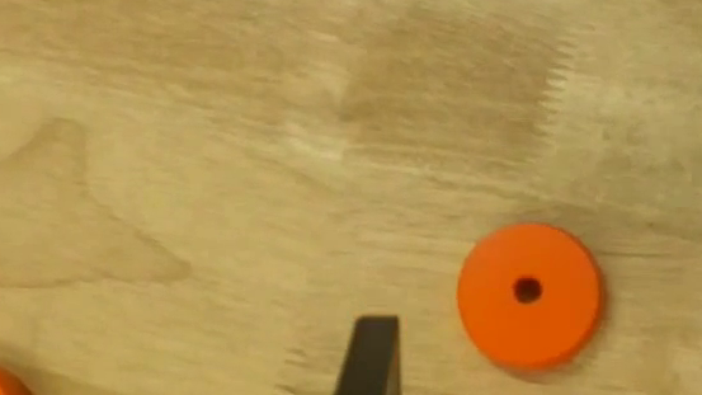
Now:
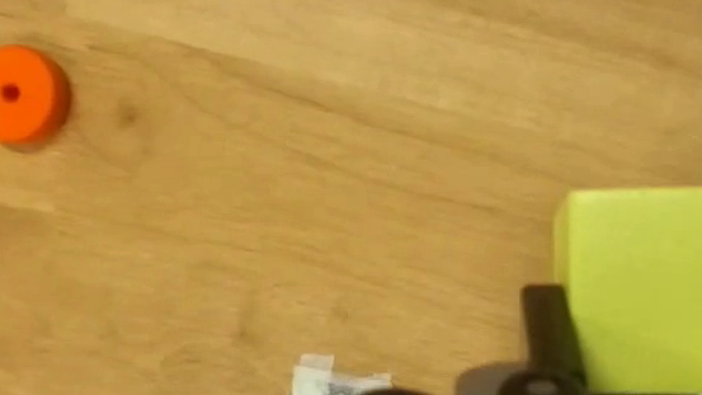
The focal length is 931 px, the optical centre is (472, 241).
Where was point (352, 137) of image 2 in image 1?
out of view
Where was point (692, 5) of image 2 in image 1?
out of view
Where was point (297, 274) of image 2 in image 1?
out of view
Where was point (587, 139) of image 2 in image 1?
out of view
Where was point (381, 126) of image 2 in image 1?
out of view
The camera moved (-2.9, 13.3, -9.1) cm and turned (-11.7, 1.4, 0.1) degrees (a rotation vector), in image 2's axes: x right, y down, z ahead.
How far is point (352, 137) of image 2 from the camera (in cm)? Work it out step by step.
In image 1: out of view, so can't triangulate
Depth by eye ≈ 34.6 cm
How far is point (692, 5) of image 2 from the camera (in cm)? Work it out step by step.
In image 1: out of view, so can't triangulate
Depth by eye ≈ 33.0 cm
